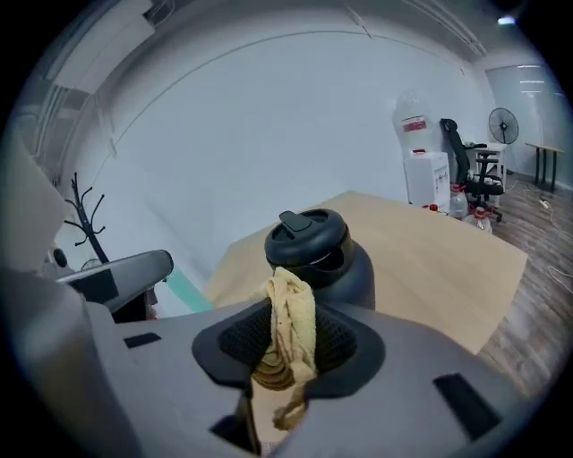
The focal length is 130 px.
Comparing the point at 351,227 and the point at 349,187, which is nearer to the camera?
the point at 351,227

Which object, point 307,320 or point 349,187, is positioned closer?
point 307,320

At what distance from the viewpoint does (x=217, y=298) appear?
1.550ft

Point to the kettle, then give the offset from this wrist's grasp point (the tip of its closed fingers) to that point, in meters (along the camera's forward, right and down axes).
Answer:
(318, 252), offset (0.011, 0.033, -0.033)

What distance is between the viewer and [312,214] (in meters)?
0.170

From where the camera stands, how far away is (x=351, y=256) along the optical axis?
0.132 metres

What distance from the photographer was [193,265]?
112.2 centimetres

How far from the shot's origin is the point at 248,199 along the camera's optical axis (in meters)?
0.974

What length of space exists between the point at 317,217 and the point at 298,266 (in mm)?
69

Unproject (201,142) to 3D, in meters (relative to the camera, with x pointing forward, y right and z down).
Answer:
(0.789, -0.628, -0.634)

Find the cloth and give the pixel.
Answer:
[292, 324]

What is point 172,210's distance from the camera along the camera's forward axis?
0.929m

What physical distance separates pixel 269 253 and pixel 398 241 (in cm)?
41.1

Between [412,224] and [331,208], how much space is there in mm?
483

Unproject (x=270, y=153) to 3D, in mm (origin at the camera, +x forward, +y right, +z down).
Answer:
(875, -124, -536)

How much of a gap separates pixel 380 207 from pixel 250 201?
0.833 metres

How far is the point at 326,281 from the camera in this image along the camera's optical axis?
0.422 ft

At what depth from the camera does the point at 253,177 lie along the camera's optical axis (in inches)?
36.30
